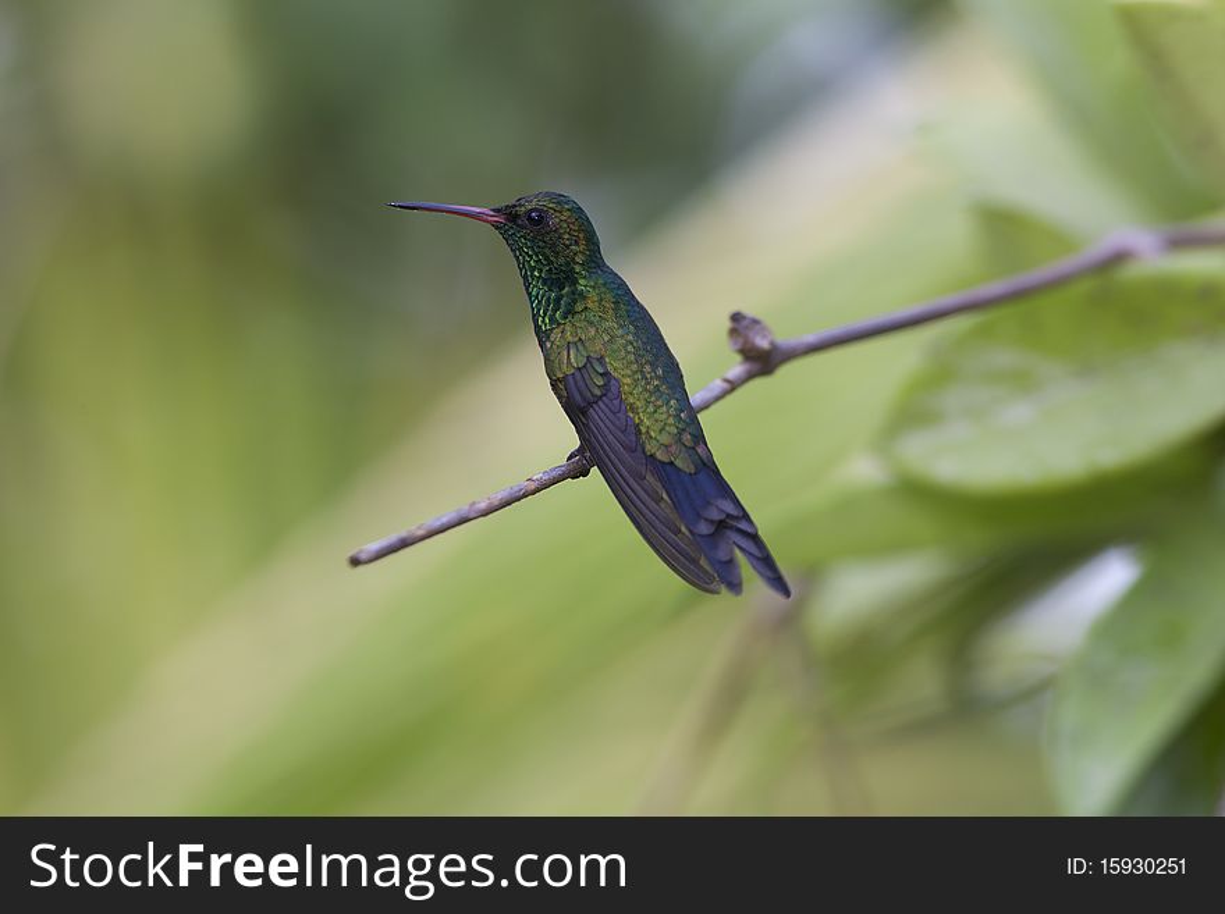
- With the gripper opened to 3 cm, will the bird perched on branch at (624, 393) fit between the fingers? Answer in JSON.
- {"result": true}
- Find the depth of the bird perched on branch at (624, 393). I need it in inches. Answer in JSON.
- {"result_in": 12.6}
